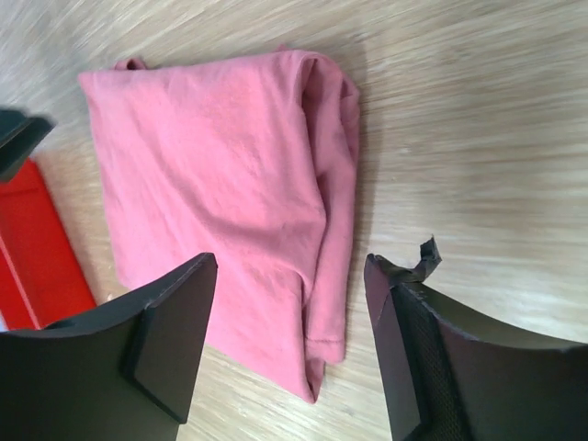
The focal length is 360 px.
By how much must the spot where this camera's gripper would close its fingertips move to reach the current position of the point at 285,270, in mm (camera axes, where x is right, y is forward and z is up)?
(-3, 60, -11)

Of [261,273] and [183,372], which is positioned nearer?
[183,372]

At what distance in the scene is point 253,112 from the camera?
18.6 cm

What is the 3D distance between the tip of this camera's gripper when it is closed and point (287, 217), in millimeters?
56

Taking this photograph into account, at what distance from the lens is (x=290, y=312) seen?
217mm

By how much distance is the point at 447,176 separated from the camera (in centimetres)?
16.5

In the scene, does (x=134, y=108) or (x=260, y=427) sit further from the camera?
(x=260, y=427)

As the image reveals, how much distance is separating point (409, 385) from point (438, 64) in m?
0.130

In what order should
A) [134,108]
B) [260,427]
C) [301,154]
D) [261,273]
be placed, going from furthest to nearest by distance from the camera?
[260,427] → [134,108] → [261,273] → [301,154]

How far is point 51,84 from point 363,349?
0.459 metres

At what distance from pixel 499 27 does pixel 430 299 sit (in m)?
0.113

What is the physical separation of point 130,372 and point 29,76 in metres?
0.545

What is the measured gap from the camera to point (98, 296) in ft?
1.683

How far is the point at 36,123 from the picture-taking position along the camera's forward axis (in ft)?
1.053

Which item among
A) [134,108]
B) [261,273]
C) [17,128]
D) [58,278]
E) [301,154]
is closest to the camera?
[301,154]

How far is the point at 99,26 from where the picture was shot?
322mm

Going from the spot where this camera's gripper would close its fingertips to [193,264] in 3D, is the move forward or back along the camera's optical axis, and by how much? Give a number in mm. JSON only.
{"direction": "back", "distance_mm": 23}

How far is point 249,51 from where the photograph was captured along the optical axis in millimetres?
220

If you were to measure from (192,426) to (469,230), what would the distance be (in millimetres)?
405

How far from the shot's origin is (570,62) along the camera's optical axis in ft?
0.418

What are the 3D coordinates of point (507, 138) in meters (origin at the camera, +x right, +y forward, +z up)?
(0.086, 0.145, 0.033)

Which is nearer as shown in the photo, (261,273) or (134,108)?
(261,273)

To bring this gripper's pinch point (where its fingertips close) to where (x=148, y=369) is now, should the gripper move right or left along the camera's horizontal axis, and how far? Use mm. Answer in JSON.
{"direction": "left", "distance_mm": 32}

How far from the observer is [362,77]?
17.8cm

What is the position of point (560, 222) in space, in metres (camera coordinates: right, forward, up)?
(0.105, 0.141, -0.001)

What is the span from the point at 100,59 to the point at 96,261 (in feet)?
0.879

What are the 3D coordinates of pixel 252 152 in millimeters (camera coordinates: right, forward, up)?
(-24, 196, 37)
